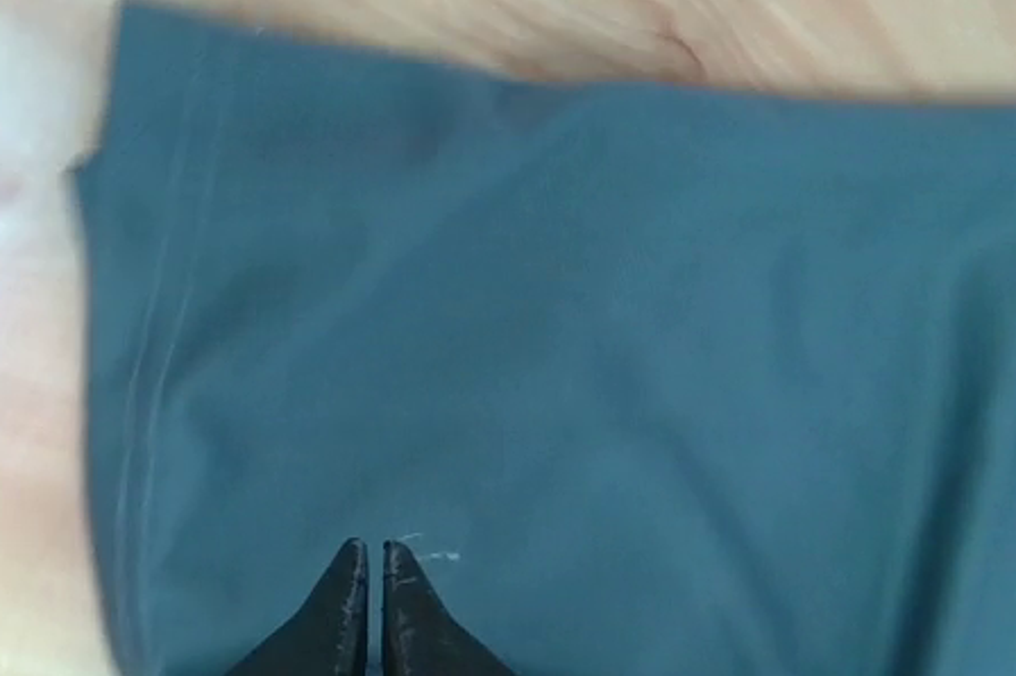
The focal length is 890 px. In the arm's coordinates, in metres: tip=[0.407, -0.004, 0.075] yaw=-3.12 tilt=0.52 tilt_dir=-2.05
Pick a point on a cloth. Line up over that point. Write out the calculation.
Cloth: at (699, 377)
Spot straight below the gripper: (303, 435)
Error right in the image ≈ 0.104 m
Error up in the image ≈ 0.006 m
Image right, in the arm's axes = (cos(yaw), sin(yaw)) = (cos(-3.12), sin(-3.12)) = (-1.000, -0.022)
Image up, in the arm's axes = (-sin(yaw), cos(yaw)) = (0.022, -1.000)
Move = error right * image right + error up * image up = 0.104 * (-1.000, -0.022) + 0.006 * (0.022, -1.000) = (-0.104, -0.008) m
Target = tip + move = (0.407, -0.004) + (-0.104, -0.008) = (0.303, -0.012) m
Length of the move = sqrt((-0.104)^2 + (-0.008)^2) = 0.104 m
Lined up to begin with (within 0.02 m)? 0.104 >= 0.02, so no
